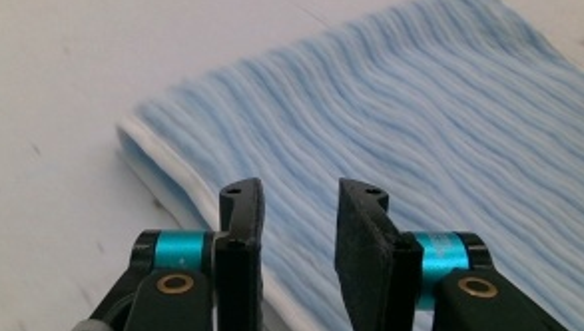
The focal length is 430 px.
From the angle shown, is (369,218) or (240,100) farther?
(240,100)

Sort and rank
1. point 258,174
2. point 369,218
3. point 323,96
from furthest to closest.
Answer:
point 323,96 → point 258,174 → point 369,218

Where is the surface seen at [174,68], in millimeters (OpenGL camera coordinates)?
(-61, 50, -224)

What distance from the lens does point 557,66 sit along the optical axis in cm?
30.0

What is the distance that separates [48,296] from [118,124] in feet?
0.27

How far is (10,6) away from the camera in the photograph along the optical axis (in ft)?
0.77

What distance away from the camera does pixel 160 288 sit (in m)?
0.07

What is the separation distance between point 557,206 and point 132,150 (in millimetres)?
192

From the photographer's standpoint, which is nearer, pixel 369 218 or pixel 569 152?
pixel 369 218

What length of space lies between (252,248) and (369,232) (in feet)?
0.08

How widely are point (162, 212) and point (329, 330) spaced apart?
0.07m

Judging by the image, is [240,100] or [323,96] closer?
[240,100]

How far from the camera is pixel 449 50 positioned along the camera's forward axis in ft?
0.94

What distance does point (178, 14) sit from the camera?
0.26 meters

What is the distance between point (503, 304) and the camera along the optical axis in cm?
6.6

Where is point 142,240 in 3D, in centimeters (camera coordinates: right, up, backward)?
(-2.9, -1.5, -8.2)

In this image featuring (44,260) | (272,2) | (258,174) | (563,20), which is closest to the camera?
(44,260)

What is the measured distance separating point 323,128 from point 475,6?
156 mm

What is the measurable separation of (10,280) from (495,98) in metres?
0.25

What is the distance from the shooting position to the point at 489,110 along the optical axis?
0.816 feet

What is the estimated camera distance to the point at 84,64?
212mm

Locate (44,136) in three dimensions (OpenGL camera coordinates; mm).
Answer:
(-104, 12, -175)

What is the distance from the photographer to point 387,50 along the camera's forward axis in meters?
0.26
